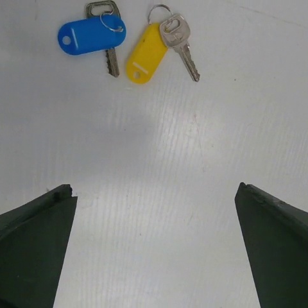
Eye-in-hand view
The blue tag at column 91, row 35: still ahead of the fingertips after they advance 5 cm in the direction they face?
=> Yes.
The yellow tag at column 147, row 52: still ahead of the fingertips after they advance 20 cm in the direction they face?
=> No.
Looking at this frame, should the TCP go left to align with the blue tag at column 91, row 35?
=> Yes.
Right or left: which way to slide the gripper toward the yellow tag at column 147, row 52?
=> I'd say left.
